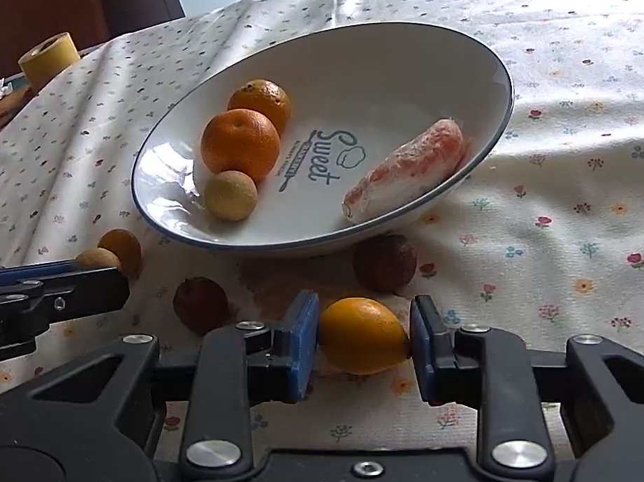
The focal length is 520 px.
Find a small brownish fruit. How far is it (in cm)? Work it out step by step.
Pixel: (385, 261)
Edge pixels: (353, 264), (417, 264)
Size in the image = 417 − 353 = 64 px
Physical size ≈ 2.6 cm
Distance = focal length × physical size / size in the image = 520 × 2.6 / 64 = 21.1 cm
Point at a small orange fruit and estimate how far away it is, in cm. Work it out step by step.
Pixel: (238, 139)
Edge pixels: (202, 134), (278, 152)
Size in the image = √((278 − 202)² + (152 − 134)²) = 78 px
Physical size ≈ 4.3 cm
Distance = focal length × physical size / size in the image = 520 × 4.3 / 78 = 28.7 cm
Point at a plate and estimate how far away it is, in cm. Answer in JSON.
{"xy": [366, 88], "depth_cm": 33.0}
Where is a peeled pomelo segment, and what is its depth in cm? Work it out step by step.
Pixel: (416, 167)
Edge pixels: (345, 216), (463, 136)
Size in the image = √((463 − 345)² + (216 − 136)²) = 143 px
Physical size ≈ 6.7 cm
Distance = focal length × physical size / size in the image = 520 × 6.7 / 143 = 24.4 cm
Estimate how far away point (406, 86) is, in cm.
31.6
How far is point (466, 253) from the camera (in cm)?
22.2
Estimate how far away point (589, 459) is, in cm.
5.3
